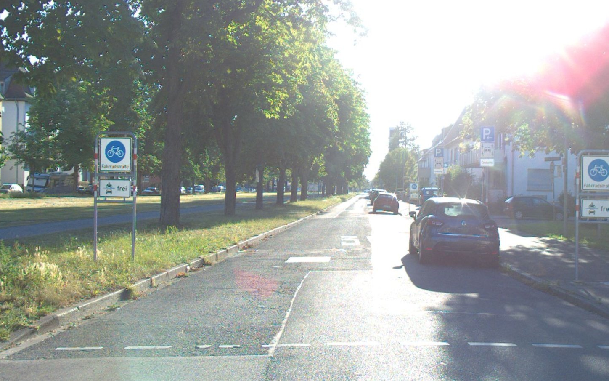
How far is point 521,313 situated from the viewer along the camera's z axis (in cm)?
946

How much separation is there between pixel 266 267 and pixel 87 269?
179 inches

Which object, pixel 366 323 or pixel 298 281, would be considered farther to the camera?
pixel 298 281

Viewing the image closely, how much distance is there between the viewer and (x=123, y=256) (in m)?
14.6

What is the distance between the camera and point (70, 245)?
17797 millimetres

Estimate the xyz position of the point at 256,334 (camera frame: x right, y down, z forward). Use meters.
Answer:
(-0.55, 1.59, 7.88)

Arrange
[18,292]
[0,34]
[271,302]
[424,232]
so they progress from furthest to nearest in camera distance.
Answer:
1. [424,232]
2. [0,34]
3. [271,302]
4. [18,292]

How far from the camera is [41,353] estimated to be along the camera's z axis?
23.3ft

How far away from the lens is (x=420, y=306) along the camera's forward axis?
9.72 meters

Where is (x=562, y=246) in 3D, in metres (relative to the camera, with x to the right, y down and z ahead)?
(7.64, 1.60, 19.92)

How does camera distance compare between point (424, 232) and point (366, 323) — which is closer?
point (366, 323)

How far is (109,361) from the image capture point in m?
6.64

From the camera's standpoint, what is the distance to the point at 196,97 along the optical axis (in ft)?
72.6

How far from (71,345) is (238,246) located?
11.9 m

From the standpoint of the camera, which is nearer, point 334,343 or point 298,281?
point 334,343

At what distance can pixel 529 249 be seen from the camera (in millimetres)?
19471

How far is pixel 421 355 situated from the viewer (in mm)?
6861

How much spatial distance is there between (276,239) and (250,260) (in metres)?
7.78

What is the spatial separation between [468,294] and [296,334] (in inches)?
167

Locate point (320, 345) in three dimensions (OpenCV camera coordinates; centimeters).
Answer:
(17, 161, 741)

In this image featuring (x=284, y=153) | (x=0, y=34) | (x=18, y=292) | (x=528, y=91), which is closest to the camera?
(x=18, y=292)

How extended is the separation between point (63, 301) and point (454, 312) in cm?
512

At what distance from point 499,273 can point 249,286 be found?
18.8 feet
